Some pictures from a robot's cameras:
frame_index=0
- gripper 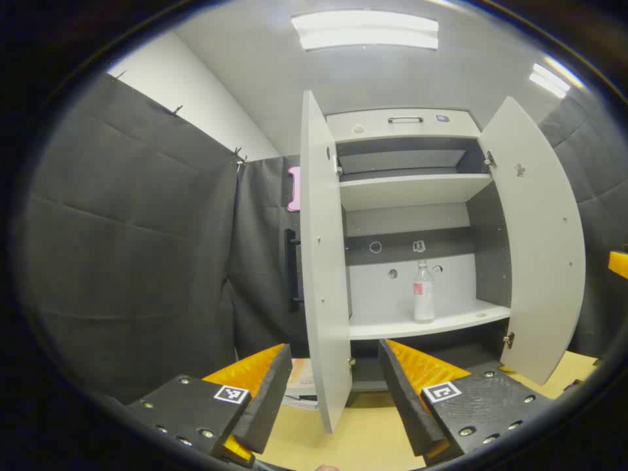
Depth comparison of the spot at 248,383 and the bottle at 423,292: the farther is the bottle at 423,292.
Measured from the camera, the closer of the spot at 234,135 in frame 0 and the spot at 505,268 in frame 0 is the spot at 505,268 in frame 0.
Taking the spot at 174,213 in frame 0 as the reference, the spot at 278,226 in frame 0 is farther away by 31.8 cm.
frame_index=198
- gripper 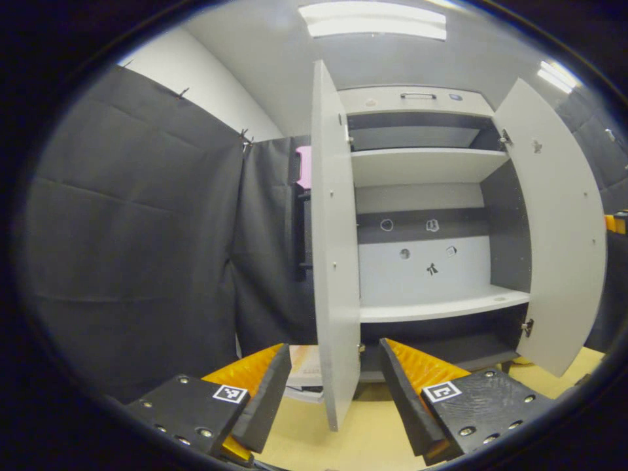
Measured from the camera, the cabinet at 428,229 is 67.5 cm away.
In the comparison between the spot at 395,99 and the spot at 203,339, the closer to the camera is the spot at 395,99.
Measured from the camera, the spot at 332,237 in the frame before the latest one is 38.9 cm away.
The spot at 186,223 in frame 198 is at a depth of 80.7 cm.
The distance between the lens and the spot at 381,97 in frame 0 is 185.6 cm.
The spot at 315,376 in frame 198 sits 48.6 cm from the camera.
